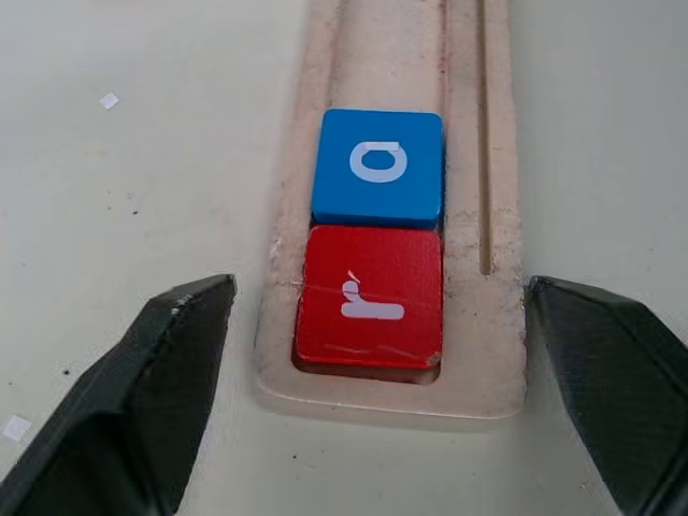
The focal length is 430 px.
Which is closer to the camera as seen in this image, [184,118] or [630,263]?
[630,263]

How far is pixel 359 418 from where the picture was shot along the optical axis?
9.0 cm

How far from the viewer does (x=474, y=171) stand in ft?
0.34

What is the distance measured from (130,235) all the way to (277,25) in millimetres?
79

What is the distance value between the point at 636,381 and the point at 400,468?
0.153 ft

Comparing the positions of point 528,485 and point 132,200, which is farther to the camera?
point 132,200

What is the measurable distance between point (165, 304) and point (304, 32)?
94mm

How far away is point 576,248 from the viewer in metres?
0.10

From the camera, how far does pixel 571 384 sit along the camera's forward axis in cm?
8.3

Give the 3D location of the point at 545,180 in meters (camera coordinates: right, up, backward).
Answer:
(0.049, 0.020, -0.103)

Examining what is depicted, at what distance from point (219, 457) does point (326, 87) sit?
96 mm

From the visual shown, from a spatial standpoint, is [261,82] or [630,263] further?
[261,82]

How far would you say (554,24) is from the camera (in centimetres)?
12.1

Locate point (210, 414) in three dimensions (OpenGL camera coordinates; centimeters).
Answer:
(-2.7, -3.1, -8.4)

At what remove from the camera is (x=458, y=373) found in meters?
0.09

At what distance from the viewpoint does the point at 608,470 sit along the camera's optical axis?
73 millimetres

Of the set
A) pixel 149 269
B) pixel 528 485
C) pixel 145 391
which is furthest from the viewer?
pixel 149 269

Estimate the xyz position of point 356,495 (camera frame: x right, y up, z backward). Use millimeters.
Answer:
(2, -48, -86)

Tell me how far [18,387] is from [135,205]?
0.166 ft

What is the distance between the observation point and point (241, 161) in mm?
115

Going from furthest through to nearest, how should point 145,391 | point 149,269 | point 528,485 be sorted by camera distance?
point 149,269
point 528,485
point 145,391

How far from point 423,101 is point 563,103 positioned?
0.120ft

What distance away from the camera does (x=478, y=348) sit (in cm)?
8.9
